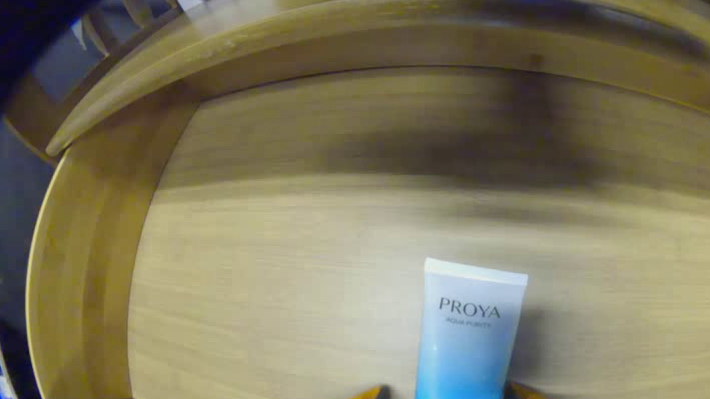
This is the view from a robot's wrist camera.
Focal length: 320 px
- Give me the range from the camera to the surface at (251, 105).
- Approximately 10.1 in.
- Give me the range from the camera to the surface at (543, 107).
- Approximately 7.0 in.
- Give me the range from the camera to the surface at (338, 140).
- Approximately 8.1 in.
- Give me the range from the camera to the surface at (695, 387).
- Approximately 2.6 in.
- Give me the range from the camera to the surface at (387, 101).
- Approximately 8.3 in.
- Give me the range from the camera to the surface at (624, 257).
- Approximately 4.8 in.
